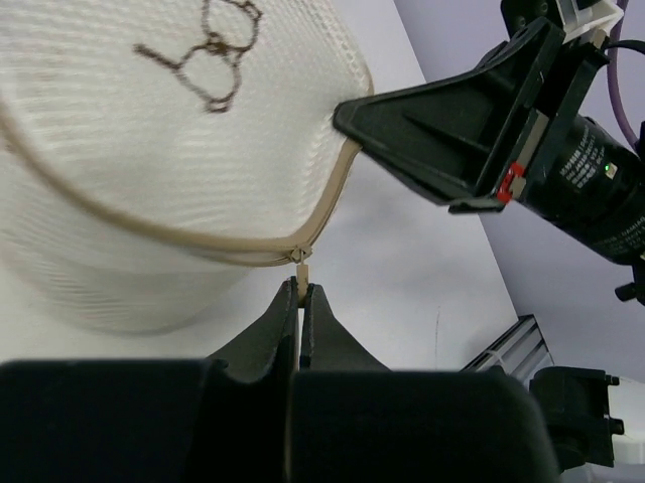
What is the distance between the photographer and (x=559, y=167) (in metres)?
0.205

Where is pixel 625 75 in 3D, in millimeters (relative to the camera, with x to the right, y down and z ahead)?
(426, -236, 546)

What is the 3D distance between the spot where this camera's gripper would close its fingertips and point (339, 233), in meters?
0.277

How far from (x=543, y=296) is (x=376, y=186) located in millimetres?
394

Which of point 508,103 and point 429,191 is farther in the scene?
point 429,191

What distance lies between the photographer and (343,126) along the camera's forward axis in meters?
0.194

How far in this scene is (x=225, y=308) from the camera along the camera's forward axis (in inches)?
12.17

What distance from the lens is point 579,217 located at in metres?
0.223

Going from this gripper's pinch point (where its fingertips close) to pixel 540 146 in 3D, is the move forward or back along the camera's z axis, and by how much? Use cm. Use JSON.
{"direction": "forward", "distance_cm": 4.0}

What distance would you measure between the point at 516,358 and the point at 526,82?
0.516m

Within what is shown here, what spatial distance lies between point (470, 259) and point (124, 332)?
498 mm

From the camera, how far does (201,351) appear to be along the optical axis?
0.286 meters

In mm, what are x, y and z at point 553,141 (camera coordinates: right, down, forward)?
(113, -50, 190)

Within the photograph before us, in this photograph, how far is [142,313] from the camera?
25.3cm

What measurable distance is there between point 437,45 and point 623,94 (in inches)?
12.28

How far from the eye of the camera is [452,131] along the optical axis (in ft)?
0.665

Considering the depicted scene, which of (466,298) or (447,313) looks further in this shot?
(466,298)

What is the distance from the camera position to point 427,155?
202 millimetres

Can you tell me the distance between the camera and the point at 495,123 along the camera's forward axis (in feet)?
0.662

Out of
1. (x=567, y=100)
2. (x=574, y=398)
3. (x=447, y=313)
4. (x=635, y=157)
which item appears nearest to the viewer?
(x=567, y=100)

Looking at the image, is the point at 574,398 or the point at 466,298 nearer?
the point at 574,398

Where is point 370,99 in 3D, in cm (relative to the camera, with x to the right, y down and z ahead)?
(2.5, -7.2, 19.6)

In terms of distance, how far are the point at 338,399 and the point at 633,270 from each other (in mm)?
283

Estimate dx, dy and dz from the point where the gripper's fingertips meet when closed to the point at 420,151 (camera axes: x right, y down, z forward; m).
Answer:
(0.057, -0.065, 0.052)

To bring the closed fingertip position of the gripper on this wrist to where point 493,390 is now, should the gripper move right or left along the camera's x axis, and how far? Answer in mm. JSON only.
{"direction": "right", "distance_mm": 20}

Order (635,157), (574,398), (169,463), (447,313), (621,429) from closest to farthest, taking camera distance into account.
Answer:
1. (169,463)
2. (635,157)
3. (621,429)
4. (574,398)
5. (447,313)

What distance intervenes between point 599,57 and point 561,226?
0.311ft
